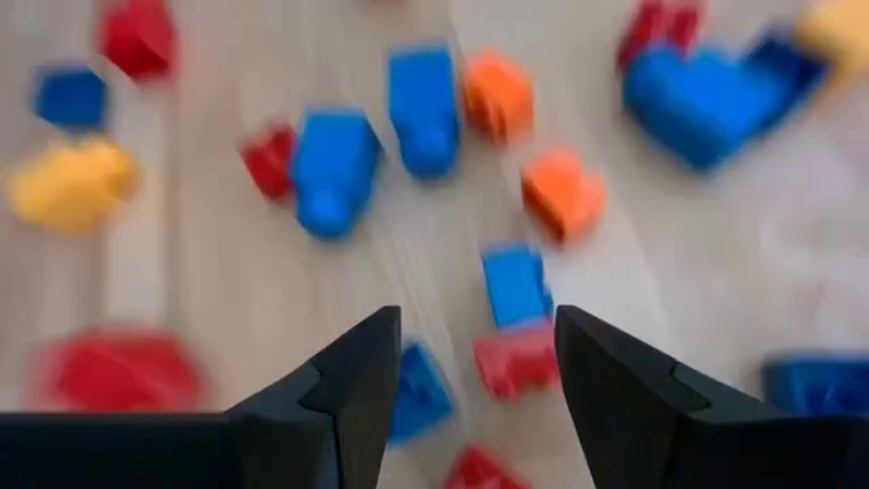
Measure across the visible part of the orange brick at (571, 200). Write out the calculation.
True size ≈ 3.5 cm
Opposite edges: (534, 163), (593, 223)
Size in pixels = √((593 - 534)² + (223 - 163)²) = 84 px
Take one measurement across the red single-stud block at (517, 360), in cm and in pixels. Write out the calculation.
True size ≈ 2.2 cm
Opposite edges: (511, 332), (524, 390)
Size in pixels = √((524 - 511)² + (390 - 332)²) = 59 px
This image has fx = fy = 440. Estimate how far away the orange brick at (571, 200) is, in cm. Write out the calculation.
Distance = focal length × true size / size in pixels = 440 × 3.5 / 84 = 18.3 cm
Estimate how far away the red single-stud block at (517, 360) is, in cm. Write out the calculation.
Distance = focal length × true size / size in pixels = 440 × 2.2 / 59 = 16.4 cm
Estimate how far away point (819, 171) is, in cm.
19.3
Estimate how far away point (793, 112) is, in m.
0.201
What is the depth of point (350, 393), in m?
0.065
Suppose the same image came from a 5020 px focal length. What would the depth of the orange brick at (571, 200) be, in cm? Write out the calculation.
Distance = focal length × true size / size in pixels = 5020 × 3.5 / 84 = 209.2 cm
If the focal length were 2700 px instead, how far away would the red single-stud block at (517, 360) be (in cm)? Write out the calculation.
Distance = focal length × true size / size in pixels = 2700 × 2.2 / 59 = 100.7 cm
